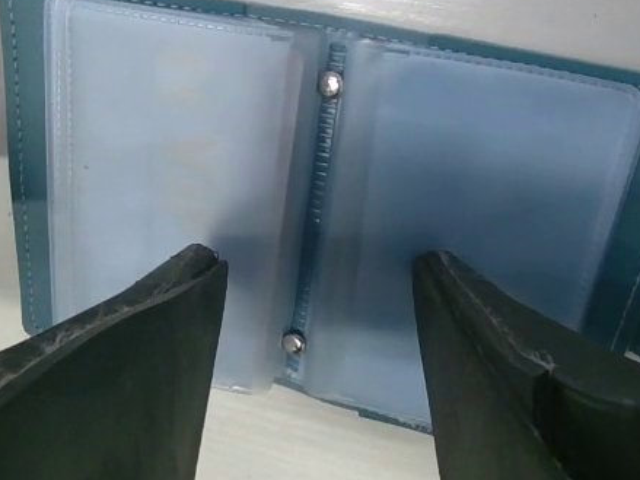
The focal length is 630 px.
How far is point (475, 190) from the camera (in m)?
0.137
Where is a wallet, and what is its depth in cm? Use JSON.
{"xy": [322, 143], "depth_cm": 14.5}
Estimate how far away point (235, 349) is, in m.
0.164
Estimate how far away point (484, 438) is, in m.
0.091
